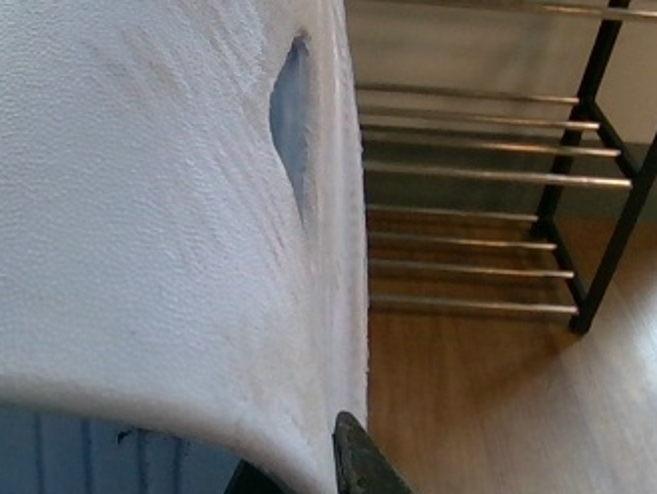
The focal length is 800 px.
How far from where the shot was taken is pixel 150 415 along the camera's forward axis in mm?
67

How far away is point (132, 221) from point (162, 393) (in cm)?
1.6

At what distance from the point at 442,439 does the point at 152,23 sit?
0.701 metres

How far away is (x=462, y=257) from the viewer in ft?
3.170

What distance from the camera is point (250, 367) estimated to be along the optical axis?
0.074m

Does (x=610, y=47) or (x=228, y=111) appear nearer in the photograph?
(x=228, y=111)

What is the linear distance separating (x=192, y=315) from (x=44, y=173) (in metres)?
0.019

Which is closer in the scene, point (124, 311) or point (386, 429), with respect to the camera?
point (124, 311)

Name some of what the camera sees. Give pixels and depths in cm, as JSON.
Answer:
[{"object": "pale blue-white rubber slide sandal", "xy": [26, 133], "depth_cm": 7.1}]

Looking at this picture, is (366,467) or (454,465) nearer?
(366,467)

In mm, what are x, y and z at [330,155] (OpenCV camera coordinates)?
(0, -12, 101)

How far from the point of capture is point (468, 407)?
2.553 ft

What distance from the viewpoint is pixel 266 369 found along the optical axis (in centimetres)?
7.5

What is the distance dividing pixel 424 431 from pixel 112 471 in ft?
2.105

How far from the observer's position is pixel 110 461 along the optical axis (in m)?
0.131

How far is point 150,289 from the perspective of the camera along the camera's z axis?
69 millimetres

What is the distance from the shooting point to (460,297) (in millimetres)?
909

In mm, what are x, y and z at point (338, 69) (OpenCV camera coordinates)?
(1, -25, 114)
